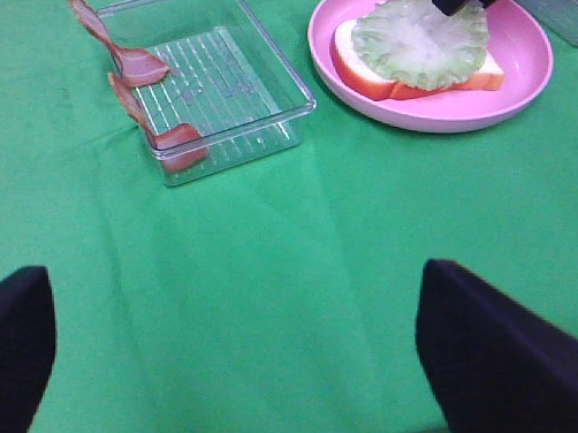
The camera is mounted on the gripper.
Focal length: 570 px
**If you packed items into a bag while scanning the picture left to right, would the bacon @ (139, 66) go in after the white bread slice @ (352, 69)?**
No.

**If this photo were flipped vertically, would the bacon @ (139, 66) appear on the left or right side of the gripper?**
Left.

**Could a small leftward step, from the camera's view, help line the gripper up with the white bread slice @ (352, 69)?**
No.

